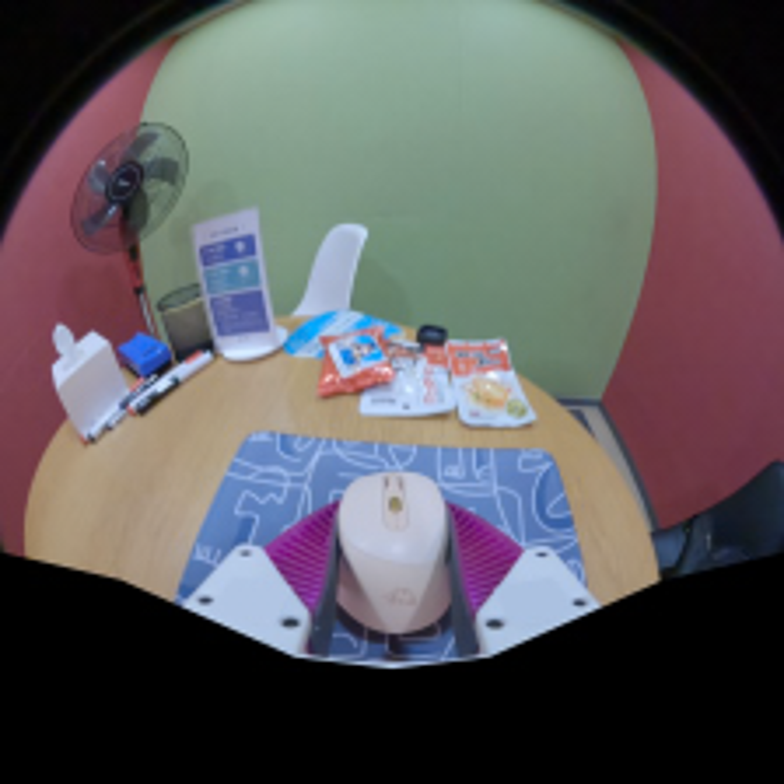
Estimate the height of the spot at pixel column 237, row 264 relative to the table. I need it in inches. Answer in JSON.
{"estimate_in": 5.2}
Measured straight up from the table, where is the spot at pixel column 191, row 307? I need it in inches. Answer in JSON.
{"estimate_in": 3.1}
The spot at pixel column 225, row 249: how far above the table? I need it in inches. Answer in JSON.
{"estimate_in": 6.1}
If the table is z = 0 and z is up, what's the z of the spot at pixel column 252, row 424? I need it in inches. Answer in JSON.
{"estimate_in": 0.0}
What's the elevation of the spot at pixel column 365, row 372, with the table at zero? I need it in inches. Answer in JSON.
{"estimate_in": 0.7}
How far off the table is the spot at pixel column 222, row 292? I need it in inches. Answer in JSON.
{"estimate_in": 3.8}
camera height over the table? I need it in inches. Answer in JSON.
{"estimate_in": 8.5}
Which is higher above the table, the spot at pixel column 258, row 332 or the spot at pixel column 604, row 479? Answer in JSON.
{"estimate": "spot at pixel column 258, row 332"}
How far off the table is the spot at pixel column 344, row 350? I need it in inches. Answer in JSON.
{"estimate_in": 1.1}
